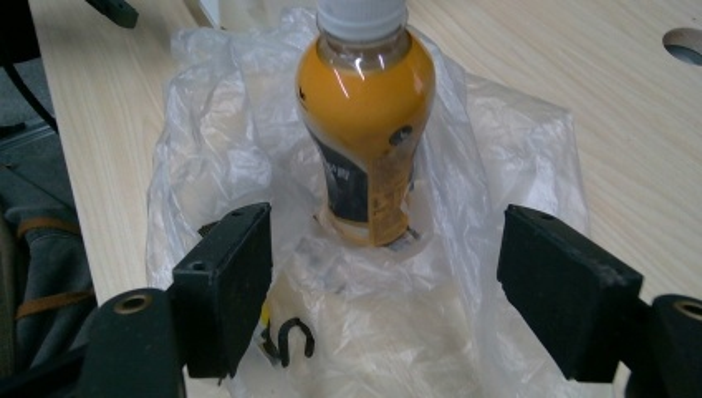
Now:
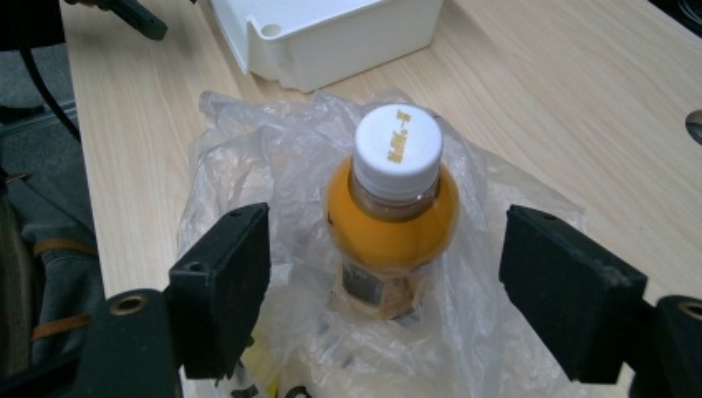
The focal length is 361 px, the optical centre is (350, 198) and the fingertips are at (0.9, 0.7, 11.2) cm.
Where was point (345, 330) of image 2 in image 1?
[335, 253]
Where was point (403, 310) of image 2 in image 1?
[394, 234]
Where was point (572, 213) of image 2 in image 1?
[555, 113]
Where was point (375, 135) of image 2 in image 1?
out of view
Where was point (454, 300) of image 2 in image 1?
[444, 199]
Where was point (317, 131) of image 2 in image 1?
[286, 44]
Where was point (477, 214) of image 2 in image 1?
[457, 107]
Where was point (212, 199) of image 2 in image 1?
[186, 118]
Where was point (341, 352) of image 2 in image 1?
[334, 277]
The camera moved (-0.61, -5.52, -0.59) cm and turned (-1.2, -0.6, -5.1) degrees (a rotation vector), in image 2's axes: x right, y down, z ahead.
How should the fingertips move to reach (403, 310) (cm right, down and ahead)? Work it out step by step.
In image 1: (394, 234)
Lens distortion: small
With the camera's turn undone = (394, 234) rotated by (1.2, 0.6, 5.1) degrees = (395, 230)
Parallax in y = 230 - 310 = -80 px
Pixels from centre = 230 - 198 = 32 px
Depth = (focal length * move down - pixels from centre * move ahead) / parallax = (361 * (-5.52) - 32 * (-0.59)) / (-80) = (-1992.72 - (-18.88)) / (-80) = -1973.84 / (-80) = 24.7 cm
Right of the camera = (x - centre x) * depth / focal length = (403 - 350) * 24.7 / 361 = 3.6 cm
Down from the camera = (y - centre y) * depth / focal length = (310 - 198) * 24.7 / 361 = 7.7 cm
From the fingertips = (right, down, depth) - fingertips = (3.6, 7.7, 24.7) - (0.9, 0.7, 11.2) = (2.7, 7.0, 13.5) cm
Is that point where the fingertips would close? no
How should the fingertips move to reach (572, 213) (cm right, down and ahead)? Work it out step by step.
In image 1: (555, 113)
Lens distortion: small
With the camera's turn undone = (555, 113) rotated by (1.2, 0.6, 5.1) degrees = (568, 123)
Parallax in y = 123 - 213 = -90 px
Pixels from centre = 123 - 198 = -75 px
Depth = (focal length * move down - pixels from centre * move ahead) / parallax = (361 * (-5.52) - (-75) * (-0.59)) / (-90) = (-1992.72 - 44.25) / (-90) = -2036.97 / (-90) = 22.6 cm
Right of the camera = (x - centre x) * depth / focal length = (572 - 350) * 22.6 / 361 = 13.9 cm
Down from the camera = (y - centre y) * depth / focal length = (213 - 198) * 22.6 / 361 = 0.9 cm
From the fingertips = (right, down, depth) - fingertips = (13.9, 0.9, 22.6) - (0.9, 0.7, 11.2) = (13.0, 0.2, 11.4) cm
Is that point where the fingertips would close? no
